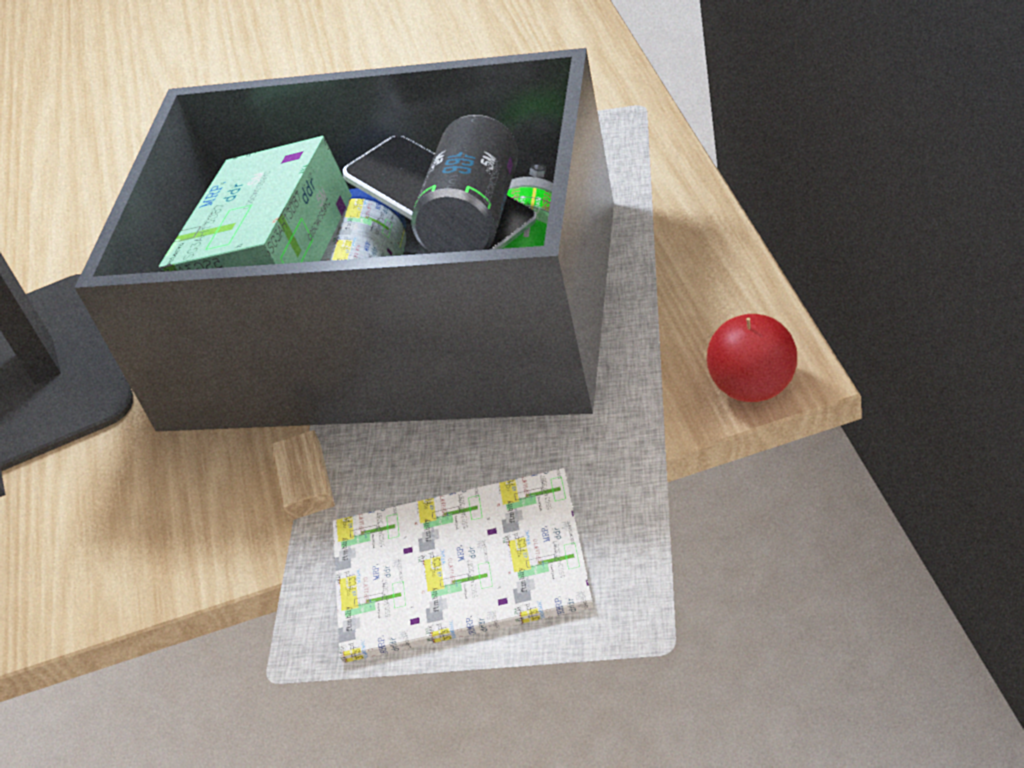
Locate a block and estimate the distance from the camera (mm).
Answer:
(302, 475), 1104 mm

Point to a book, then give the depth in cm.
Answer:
(458, 566), 102.6 cm

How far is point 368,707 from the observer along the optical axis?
207.2 cm

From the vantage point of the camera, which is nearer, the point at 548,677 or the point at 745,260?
the point at 745,260

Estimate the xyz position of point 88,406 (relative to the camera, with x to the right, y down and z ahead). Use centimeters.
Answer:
(-37.1, 2.0, 122.3)

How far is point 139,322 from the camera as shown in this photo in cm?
109.9

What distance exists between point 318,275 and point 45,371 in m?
0.35

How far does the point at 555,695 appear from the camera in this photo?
2026mm

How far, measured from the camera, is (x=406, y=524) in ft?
3.49

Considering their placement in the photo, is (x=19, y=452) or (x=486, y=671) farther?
(x=486, y=671)

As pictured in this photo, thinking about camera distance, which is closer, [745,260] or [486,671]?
[745,260]

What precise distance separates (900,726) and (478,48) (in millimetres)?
1070

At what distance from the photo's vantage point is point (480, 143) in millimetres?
1110

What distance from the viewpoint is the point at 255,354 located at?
1.11 metres

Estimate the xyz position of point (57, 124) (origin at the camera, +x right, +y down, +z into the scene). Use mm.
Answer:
(-512, -292, 1573)

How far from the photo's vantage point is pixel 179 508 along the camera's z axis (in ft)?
3.71

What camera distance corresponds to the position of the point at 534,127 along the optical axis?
122.4 cm

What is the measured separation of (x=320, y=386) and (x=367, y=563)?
16.5 cm

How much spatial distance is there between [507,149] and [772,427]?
0.31 meters
